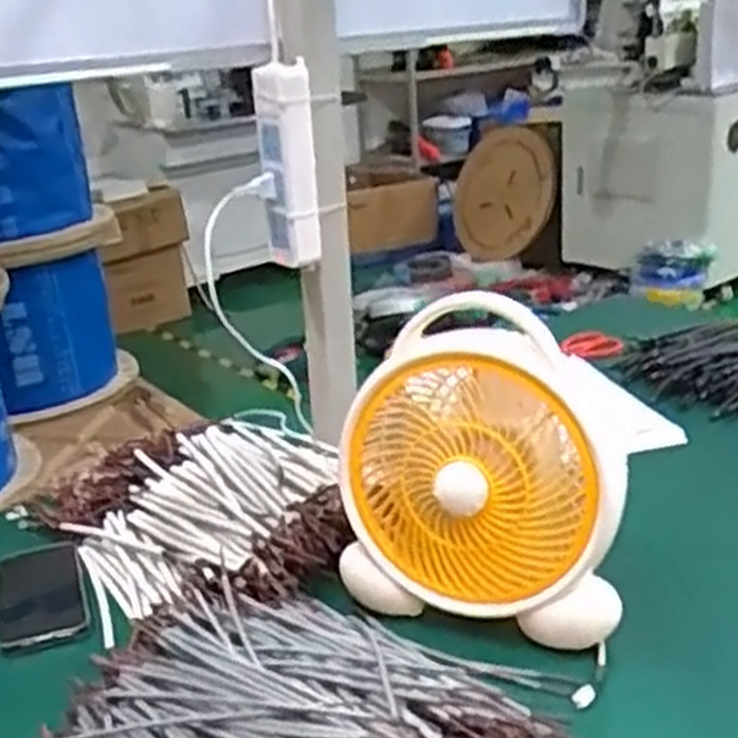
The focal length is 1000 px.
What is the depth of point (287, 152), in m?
0.927
